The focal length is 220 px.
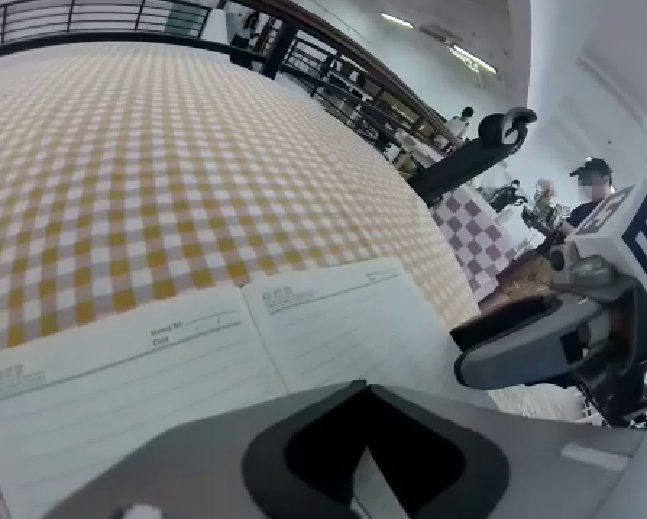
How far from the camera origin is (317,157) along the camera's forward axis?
0.958 ft

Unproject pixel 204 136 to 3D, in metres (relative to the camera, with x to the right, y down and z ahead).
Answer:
(-0.125, -0.125, 0.204)

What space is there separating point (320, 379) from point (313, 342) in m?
0.021

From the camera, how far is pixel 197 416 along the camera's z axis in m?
0.076

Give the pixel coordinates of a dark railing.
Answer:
(49,13)

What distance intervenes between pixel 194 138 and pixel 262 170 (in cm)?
7.8

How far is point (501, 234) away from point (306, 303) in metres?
1.310

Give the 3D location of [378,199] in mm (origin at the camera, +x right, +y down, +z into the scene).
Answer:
(78, -88, 305)

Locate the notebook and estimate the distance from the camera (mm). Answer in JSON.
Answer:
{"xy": [191, 360], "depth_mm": 90}

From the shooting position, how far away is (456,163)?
692 millimetres

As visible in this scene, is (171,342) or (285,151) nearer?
(171,342)

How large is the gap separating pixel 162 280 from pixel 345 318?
0.367 ft

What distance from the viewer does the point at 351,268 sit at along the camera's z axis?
7.11 inches

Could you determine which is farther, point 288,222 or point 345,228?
point 345,228

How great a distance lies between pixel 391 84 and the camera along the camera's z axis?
109.3 centimetres

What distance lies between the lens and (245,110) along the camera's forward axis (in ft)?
0.946

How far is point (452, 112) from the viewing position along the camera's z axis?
15.649 ft

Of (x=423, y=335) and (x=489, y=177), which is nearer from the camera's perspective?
(x=423, y=335)

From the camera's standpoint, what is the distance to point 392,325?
16.1cm
